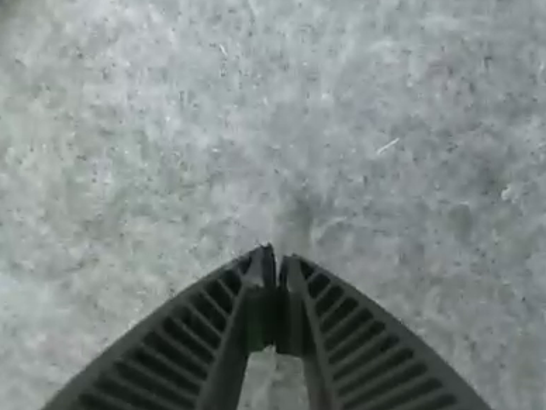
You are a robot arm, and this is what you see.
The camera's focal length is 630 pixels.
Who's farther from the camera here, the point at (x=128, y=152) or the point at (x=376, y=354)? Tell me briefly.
Probably the point at (x=128, y=152).
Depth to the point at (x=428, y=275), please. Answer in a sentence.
It's roughly 15.3 cm from the lens.
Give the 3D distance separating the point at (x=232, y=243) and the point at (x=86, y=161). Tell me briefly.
Roughly 4.0 cm.
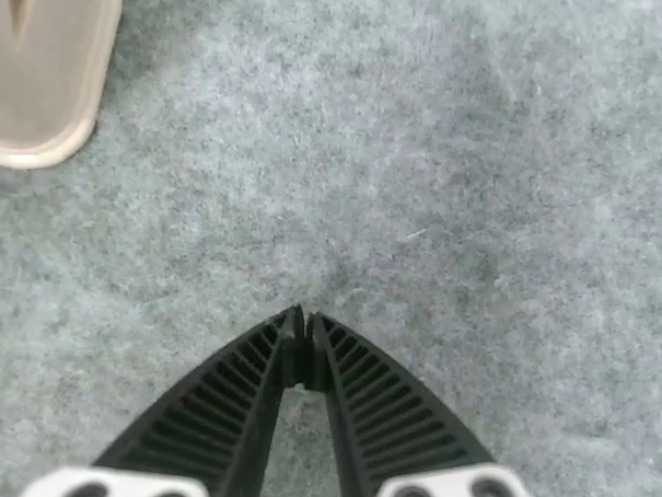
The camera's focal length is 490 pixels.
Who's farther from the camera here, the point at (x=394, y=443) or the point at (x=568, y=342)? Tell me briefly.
Probably the point at (x=568, y=342).
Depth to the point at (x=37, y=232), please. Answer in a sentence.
It's roughly 14.4 cm from the lens.
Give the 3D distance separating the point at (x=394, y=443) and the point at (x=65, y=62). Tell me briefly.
Roughly 13.0 cm.
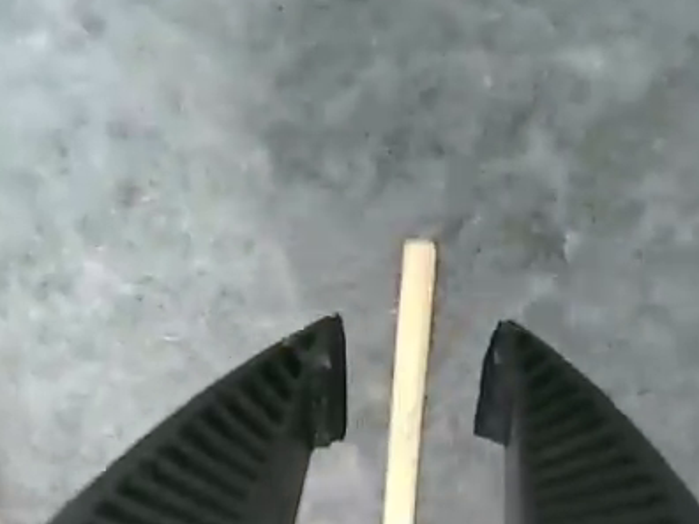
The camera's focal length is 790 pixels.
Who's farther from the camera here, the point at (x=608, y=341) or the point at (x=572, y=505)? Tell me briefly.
Probably the point at (x=608, y=341).
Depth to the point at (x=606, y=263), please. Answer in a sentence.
It's roughly 13.8 cm from the lens.
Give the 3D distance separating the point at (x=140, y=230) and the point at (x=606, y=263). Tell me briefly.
Roughly 8.8 cm.
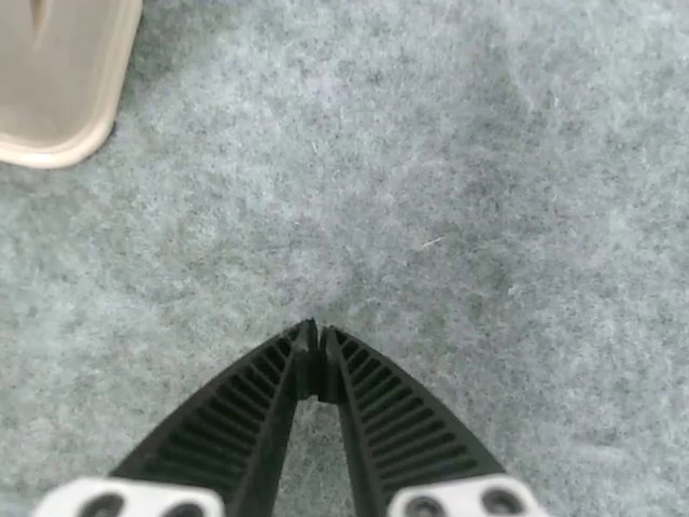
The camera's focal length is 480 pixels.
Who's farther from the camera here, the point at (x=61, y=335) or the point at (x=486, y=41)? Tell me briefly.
Probably the point at (x=486, y=41).
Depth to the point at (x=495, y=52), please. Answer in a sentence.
It's roughly 17.1 cm from the lens.
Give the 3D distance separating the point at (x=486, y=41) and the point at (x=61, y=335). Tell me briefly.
Roughly 16.5 cm.
